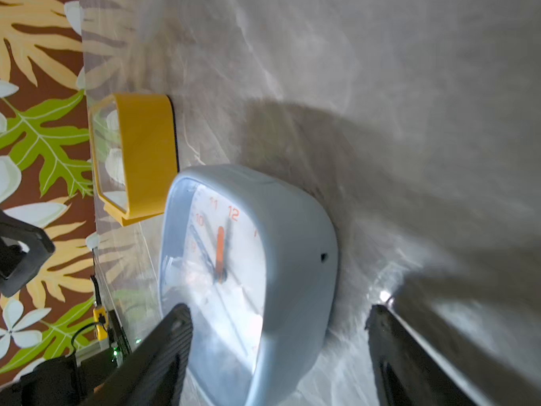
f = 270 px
Centering the tool tip on the yellow clock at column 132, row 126 calls for a sideways translation of 0.11 metres left.
The distance between the lens and the yellow clock is 0.21 metres.
Distance from the fingertips to the alarm at column 272, row 269: 0.02 metres.
In the gripper's camera frame, the direction toward the yellow clock is up.
